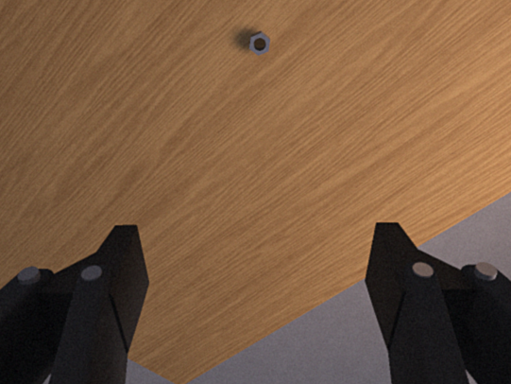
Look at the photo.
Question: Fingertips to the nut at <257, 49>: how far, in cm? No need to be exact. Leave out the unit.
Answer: 26

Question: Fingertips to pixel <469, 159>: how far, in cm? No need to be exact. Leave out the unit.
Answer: 36

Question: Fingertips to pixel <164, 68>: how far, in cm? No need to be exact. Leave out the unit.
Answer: 27

